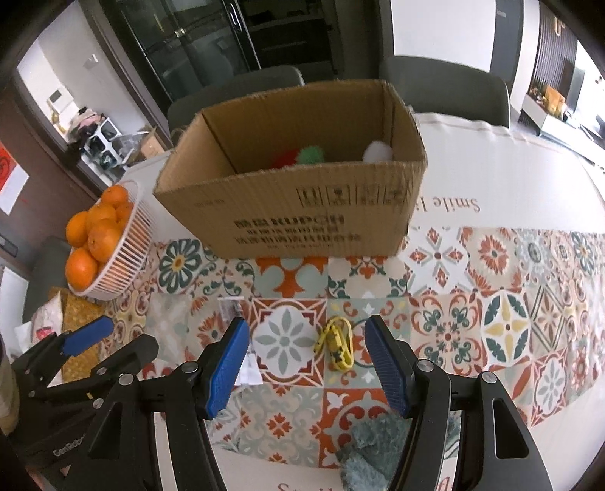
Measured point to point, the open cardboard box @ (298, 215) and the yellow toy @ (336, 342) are 124 mm apart.
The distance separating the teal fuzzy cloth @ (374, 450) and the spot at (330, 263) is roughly 214 mm.
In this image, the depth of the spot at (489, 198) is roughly 272 mm.
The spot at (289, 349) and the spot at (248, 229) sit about 136 mm from each other.
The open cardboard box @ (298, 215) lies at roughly 197 mm from the camera.
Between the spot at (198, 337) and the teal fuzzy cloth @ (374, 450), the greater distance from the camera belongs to the spot at (198, 337).
